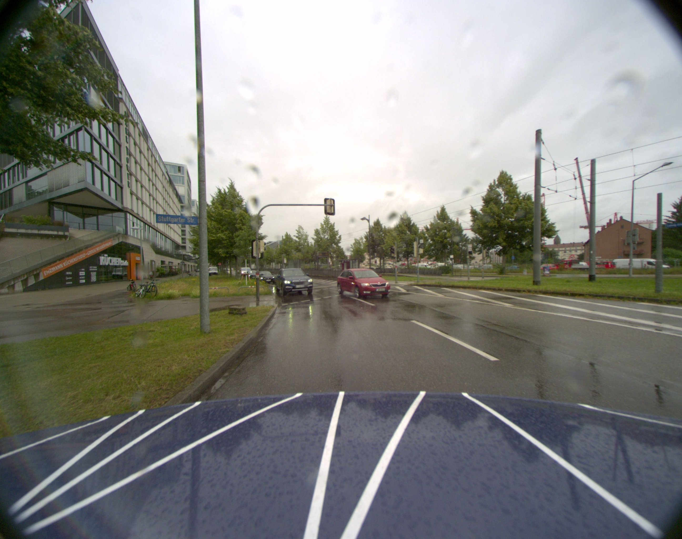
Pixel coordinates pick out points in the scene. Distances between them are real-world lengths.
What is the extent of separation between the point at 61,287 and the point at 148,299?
1512 centimetres

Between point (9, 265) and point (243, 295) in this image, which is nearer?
point (243, 295)

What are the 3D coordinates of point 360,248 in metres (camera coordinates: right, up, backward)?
(3.41, 4.56, -46.48)

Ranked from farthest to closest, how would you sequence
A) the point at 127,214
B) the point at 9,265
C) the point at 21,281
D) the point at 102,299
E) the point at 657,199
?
1. the point at 127,214
2. the point at 9,265
3. the point at 21,281
4. the point at 102,299
5. the point at 657,199

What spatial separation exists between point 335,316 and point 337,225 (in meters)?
24.9

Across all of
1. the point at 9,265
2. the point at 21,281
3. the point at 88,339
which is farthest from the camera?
the point at 9,265

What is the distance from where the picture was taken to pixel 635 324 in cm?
569

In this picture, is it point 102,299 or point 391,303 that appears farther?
point 102,299

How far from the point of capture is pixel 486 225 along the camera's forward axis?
111 feet

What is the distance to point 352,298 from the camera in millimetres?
12517

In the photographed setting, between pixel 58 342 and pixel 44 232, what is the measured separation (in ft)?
100

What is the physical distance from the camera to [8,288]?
616 inches

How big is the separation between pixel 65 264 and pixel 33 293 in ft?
17.7

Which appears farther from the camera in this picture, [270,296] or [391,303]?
[270,296]

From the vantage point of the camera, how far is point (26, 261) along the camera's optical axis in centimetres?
1891

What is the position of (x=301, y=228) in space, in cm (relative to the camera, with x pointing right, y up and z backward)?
(-703, 752, -4146)

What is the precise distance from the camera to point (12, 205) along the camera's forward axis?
34.0 metres

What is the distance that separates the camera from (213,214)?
25.6 meters

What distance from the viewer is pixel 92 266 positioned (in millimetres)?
24868

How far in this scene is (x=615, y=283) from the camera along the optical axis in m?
16.1

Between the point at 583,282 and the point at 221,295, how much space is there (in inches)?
969

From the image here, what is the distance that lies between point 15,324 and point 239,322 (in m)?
7.13

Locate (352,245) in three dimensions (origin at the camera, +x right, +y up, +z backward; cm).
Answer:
(203, 540, -4791)
